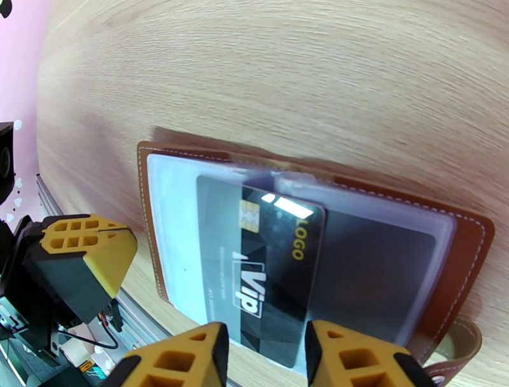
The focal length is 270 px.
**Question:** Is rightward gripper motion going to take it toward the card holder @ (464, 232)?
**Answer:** Yes

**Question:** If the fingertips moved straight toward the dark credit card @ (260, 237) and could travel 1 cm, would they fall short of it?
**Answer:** Yes

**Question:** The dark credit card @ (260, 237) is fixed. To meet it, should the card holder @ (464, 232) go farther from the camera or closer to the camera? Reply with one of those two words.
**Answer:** farther

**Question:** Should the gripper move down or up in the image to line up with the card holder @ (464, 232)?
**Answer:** up

